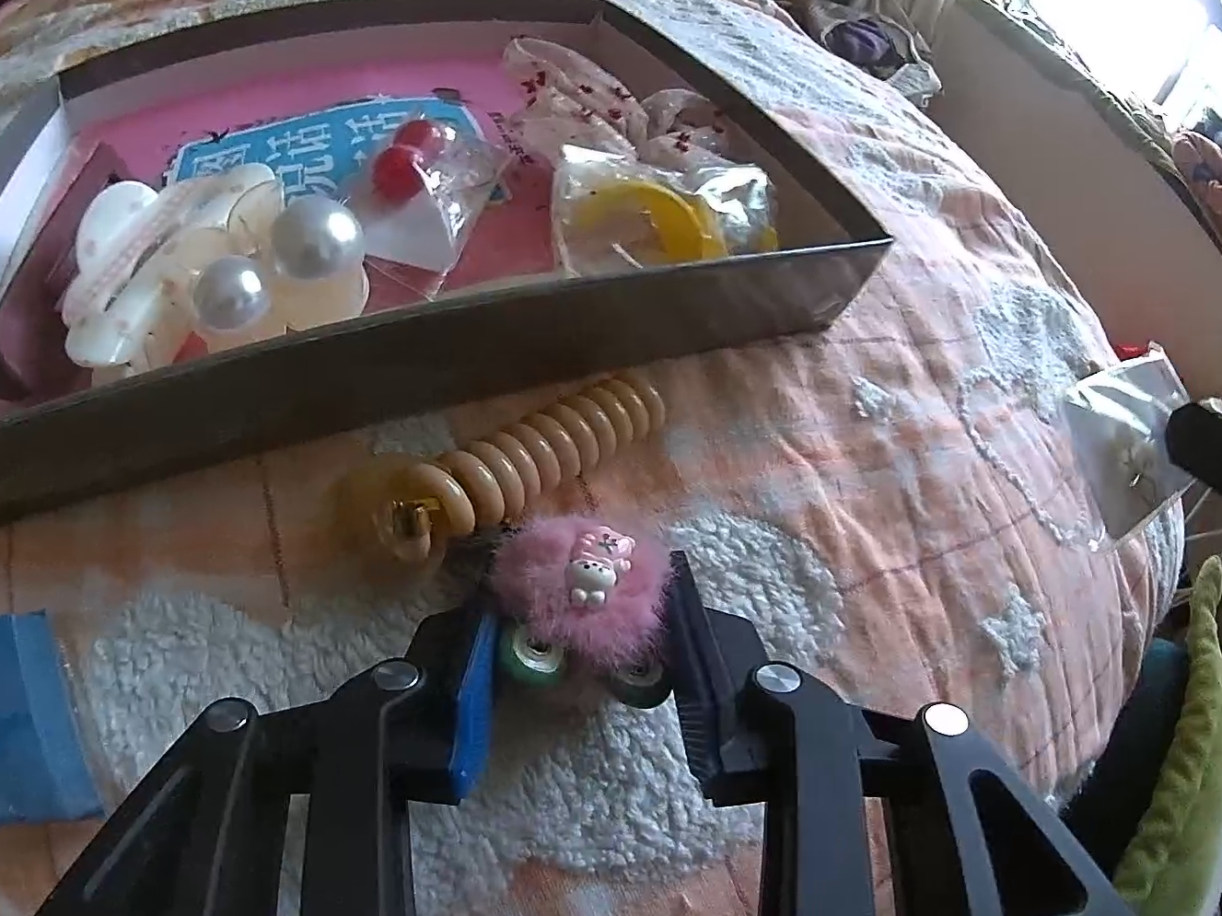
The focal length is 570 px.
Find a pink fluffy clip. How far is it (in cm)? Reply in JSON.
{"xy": [587, 585], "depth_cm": 9.8}
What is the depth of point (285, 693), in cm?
9.4
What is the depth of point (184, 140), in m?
0.169
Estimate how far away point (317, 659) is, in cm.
10.0
